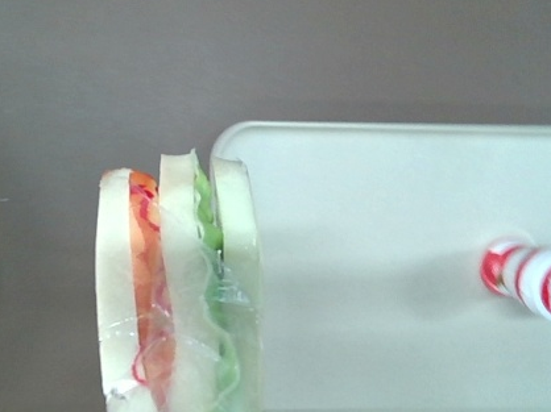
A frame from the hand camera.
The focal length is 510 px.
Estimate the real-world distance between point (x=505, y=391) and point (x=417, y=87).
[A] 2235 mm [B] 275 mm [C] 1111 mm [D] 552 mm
[B]

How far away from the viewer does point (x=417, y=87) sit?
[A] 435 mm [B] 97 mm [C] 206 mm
[A]

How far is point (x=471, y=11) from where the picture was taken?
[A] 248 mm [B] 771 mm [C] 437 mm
[C]

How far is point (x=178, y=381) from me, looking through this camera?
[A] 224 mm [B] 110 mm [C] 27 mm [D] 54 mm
[B]

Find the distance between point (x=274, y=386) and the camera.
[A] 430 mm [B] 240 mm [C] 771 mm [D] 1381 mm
[A]

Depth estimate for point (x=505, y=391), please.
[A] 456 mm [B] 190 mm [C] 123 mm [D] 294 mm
[A]

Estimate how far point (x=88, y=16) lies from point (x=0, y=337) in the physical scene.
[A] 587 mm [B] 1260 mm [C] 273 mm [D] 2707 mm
[C]

